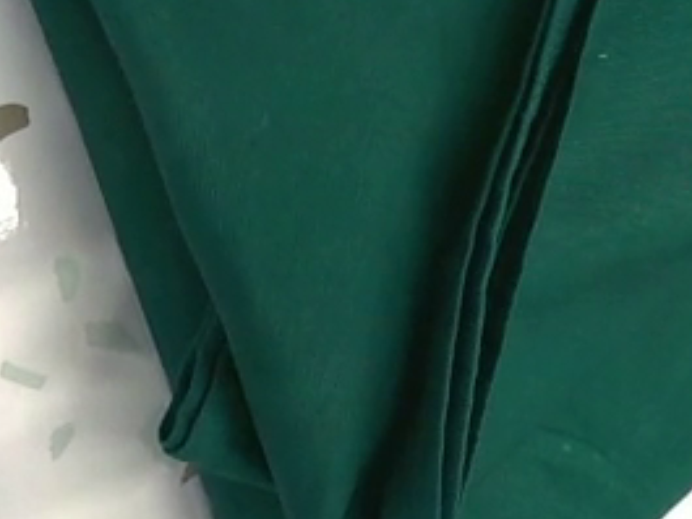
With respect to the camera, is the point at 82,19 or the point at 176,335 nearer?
the point at 82,19

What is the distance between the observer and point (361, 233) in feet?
0.627

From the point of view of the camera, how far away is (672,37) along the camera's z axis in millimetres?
230

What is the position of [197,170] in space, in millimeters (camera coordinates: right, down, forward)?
(-25, -15, 177)

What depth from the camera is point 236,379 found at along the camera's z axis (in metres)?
0.198

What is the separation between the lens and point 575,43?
0.211 m

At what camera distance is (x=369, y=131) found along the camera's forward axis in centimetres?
19.3

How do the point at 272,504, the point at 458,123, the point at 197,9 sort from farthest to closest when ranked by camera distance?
1. the point at 272,504
2. the point at 458,123
3. the point at 197,9

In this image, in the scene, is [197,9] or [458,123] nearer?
[197,9]

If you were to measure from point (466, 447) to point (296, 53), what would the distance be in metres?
0.084

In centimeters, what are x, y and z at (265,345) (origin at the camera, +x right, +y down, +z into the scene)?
(-1.5, 1.6, 18.5)

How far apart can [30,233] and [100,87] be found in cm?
3.3

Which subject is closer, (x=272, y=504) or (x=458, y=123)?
(x=458, y=123)

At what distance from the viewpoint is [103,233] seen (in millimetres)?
213

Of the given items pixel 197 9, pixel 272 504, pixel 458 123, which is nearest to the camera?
pixel 197 9

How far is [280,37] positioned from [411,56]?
1.05 inches

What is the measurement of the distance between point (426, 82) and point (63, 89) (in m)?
0.069

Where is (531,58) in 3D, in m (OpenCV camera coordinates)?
(0.036, -0.039, 0.206)

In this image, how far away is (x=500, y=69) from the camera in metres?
0.208

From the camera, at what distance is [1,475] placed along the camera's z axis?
211 millimetres

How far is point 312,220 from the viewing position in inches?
7.33
